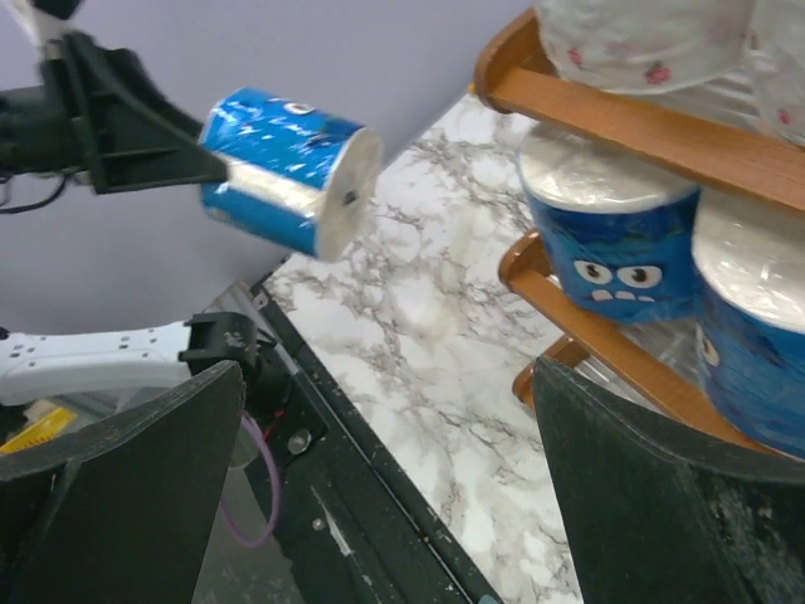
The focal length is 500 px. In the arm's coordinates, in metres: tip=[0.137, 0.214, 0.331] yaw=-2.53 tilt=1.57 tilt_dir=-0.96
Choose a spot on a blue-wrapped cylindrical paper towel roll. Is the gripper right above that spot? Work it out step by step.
Blue-wrapped cylindrical paper towel roll: pixel (306, 164)
Where the gripper would land: (592, 575)
Offset right in the picture ~ -0.081 m
Offset up in the picture ~ 0.203 m
Picture right, in the arm's axes = (cos(yaw), sin(yaw)) = (cos(-2.53), sin(-2.53)) = (-0.819, -0.574)
Picture up, in the arm's axes = (-sin(yaw), cos(yaw)) = (0.574, -0.819)
Move = offset right * picture right + offset up * picture up = -0.081 * (-0.819, -0.574) + 0.203 * (0.574, -0.819) = (0.183, -0.120) m
Goal = tip + move = (0.137, 0.214) + (0.183, -0.120) = (0.320, 0.094) m
Length of the move = sqrt(0.183**2 + (-0.120)**2) = 0.219 m
Lined up (within 0.02 m)? 0.219 >= 0.02, so no
